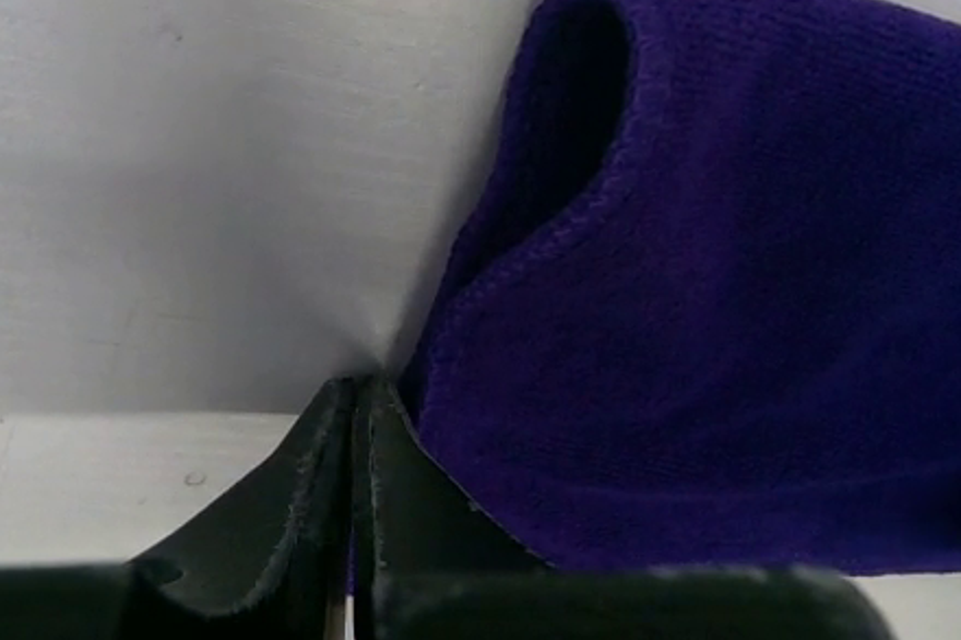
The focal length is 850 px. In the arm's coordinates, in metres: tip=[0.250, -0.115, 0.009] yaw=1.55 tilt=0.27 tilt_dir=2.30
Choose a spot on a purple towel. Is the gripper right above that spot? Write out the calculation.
Purple towel: at (765, 304)
Spot straight below the gripper: (360, 385)
Offset right in the picture ≈ 0.072 m
Offset up in the picture ≈ 0.010 m
Picture right, in the arm's axes = (cos(yaw), sin(yaw)) = (cos(1.55), sin(1.55)) = (0.021, 1.000)
Picture up, in the arm's axes = (-sin(yaw), cos(yaw)) = (-1.000, 0.021)
Move = offset right × picture right + offset up × picture up = 0.072 × (0.021, 1.000) + 0.010 × (-1.000, 0.021) = (-0.008, 0.072) m
Target = tip + move = (0.250, -0.115) + (-0.008, 0.072) = (0.242, -0.043) m
Length of the move = √((-0.008)² + 0.072²) = 0.072 m
Lined up (within 0.02 m)? 0.072 ≥ 0.02, so no
